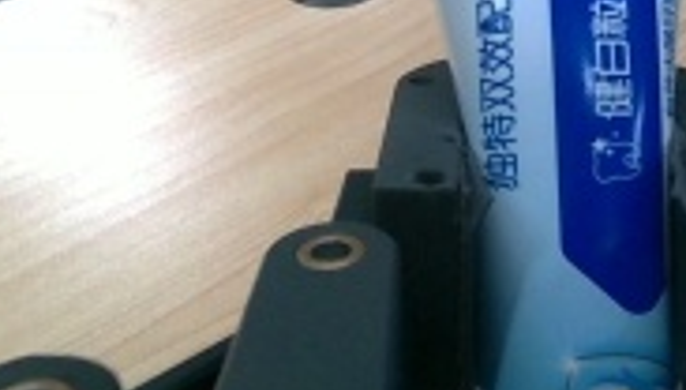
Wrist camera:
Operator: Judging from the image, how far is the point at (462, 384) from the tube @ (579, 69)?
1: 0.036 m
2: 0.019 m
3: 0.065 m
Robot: 1: 0.036 m
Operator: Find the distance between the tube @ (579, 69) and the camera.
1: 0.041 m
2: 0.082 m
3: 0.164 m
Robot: 2: 0.082 m
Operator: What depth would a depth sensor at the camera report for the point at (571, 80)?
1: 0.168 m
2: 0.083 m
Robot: 2: 0.083 m
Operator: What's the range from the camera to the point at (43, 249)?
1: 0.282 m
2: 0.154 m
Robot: 1: 0.282 m
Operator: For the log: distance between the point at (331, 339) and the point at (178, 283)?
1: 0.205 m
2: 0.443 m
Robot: 1: 0.205 m
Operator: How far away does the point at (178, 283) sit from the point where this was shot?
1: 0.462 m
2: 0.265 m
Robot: 2: 0.265 m
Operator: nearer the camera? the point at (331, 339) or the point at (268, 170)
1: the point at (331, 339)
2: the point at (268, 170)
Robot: 1: the point at (331, 339)
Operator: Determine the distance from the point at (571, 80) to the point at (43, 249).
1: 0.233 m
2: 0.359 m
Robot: 1: 0.233 m
